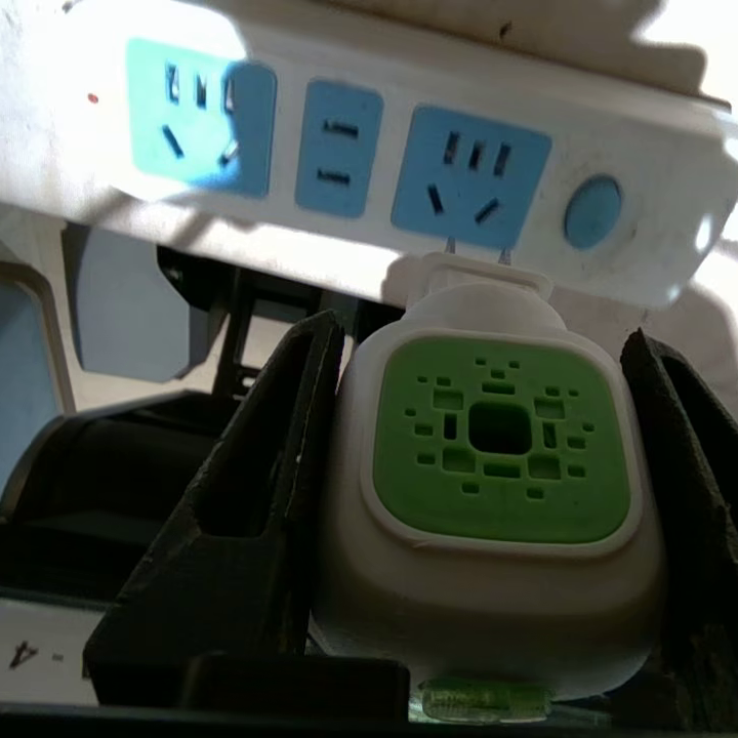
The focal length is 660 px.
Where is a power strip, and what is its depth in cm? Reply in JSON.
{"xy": [303, 116], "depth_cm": 16.2}
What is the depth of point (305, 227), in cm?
18.1
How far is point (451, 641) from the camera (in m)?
0.074
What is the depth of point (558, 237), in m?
0.179
